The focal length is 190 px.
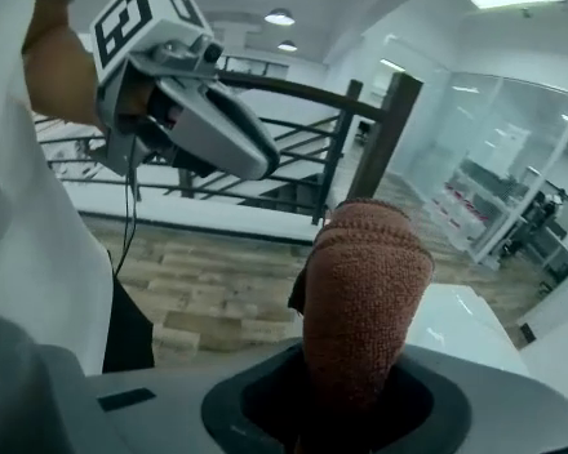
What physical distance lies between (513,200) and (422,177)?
66.70 inches

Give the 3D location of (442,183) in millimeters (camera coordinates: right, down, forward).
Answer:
(2426, -747, 2388)

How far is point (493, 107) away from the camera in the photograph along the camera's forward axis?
4.822 feet

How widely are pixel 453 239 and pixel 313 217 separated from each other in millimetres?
1904

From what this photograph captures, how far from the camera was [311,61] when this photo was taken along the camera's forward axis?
15.741 ft

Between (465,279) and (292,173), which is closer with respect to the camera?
(465,279)

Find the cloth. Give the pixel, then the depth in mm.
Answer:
(359, 296), 67 mm

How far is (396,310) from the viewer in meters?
0.063

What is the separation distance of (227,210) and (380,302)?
1.625m

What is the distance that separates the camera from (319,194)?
134.9 centimetres

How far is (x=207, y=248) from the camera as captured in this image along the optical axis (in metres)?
1.370

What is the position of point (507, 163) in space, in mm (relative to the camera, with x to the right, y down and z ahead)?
(2559, -862, 1303)

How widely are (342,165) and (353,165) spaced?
0.262 m

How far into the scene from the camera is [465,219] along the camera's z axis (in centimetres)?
170.8

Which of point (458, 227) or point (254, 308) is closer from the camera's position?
point (254, 308)

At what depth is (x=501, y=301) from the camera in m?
1.152

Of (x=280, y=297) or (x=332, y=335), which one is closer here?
(x=332, y=335)

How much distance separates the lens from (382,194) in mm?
2559
